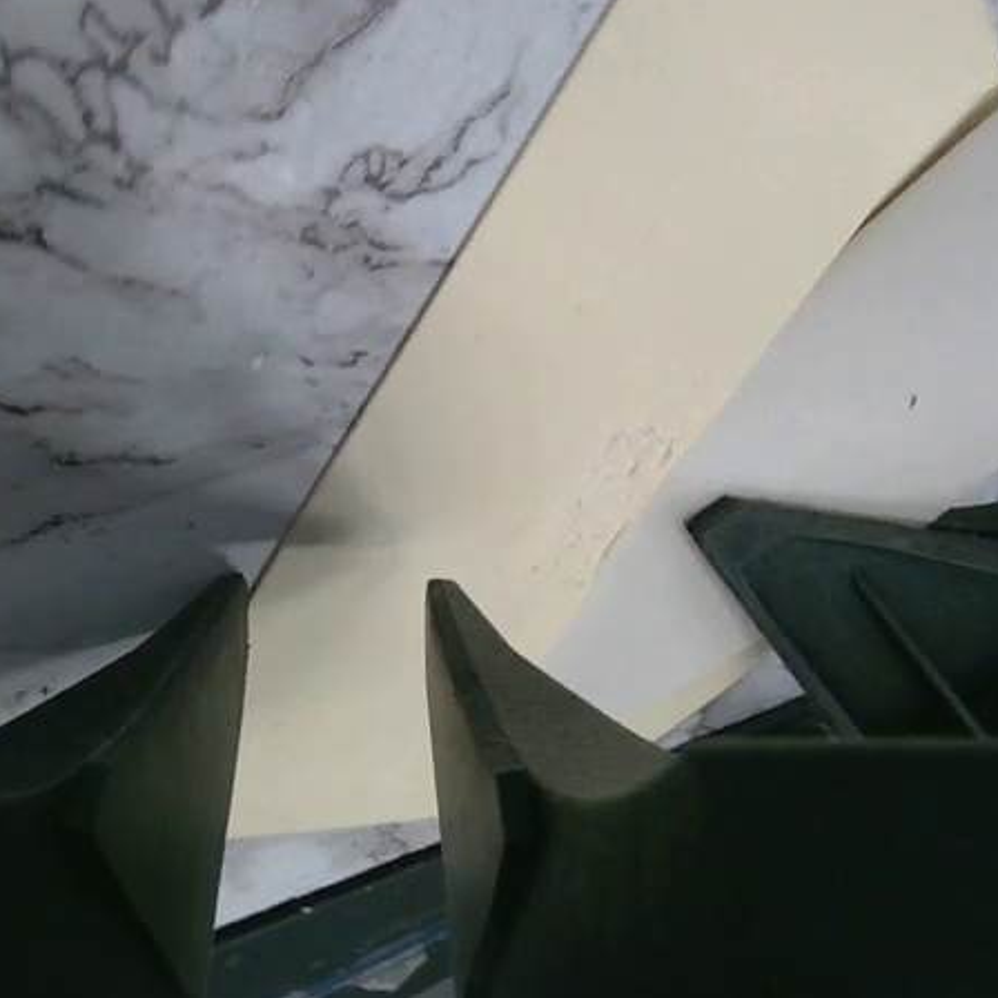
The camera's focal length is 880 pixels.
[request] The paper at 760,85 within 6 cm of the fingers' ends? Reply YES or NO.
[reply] NO.
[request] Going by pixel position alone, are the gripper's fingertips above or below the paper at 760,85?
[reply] Below.
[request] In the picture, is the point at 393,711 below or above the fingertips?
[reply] Below.
